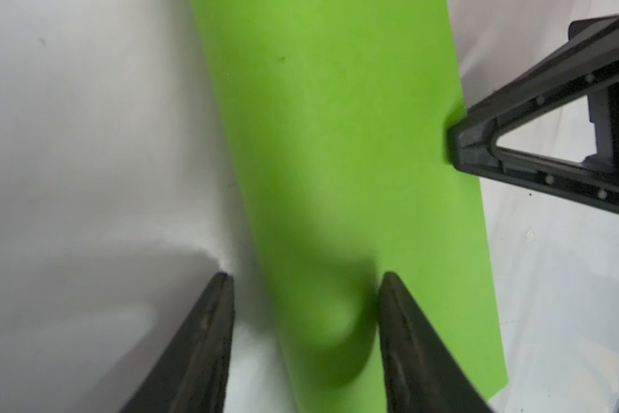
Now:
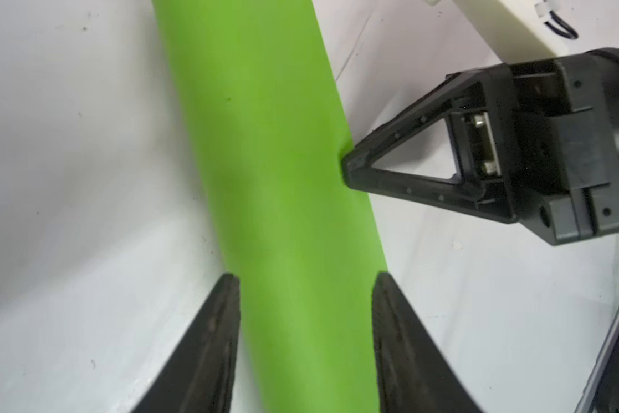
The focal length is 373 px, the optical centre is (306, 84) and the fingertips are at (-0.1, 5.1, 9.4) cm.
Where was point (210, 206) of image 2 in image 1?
[244, 198]
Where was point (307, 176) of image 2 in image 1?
[390, 155]
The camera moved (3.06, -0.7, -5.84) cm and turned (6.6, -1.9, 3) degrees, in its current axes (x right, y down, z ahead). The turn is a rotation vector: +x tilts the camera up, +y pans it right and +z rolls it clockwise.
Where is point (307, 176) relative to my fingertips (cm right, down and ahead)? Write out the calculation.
Same point in image 1: (390, 155)
Lens distortion: small
Corrected for the turn = (390, 155) rotated by (-6.6, 1.9, -3) degrees = (411, 196)
Parallax in x = 411 − 307 = 104 px
Pixels from centre = 411 − 306 = 105 px
Depth = (focal length × move right − pixels from centre × move ahead) ÷ parallax = (373 × 3.06 − 105 × (-5.84)) ÷ 104 = (1141.38 − (-613.2)) ÷ 104 = 1754.58 ÷ 104 = 16.9 cm
Right of the camera ≈ 0.0 cm
Down from the camera ≈ 3.9 cm
Offset = (right, down, depth) − fingertips = (0.0, 3.9, 16.9) − (-0.1, 5.1, 9.4) = (0.1, -1.2, 7.5) cm
Would the fingertips close on that exact spot? no
